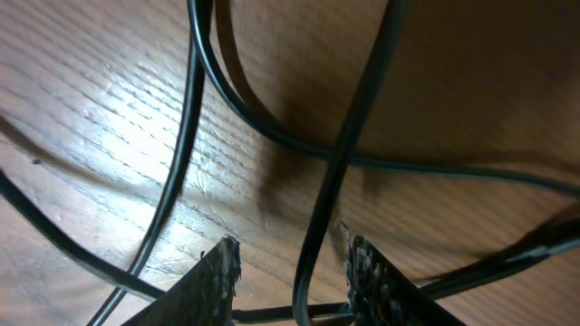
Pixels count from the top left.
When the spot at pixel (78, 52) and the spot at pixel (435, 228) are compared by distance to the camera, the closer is the spot at pixel (78, 52).
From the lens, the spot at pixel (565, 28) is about 3.7in away.
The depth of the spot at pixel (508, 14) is 3.6in.
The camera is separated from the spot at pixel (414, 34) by 3.7in.
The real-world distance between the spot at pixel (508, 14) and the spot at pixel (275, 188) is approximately 3.8in.
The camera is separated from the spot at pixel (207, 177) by 4.3in.
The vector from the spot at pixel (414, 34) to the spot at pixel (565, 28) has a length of 2.0in.
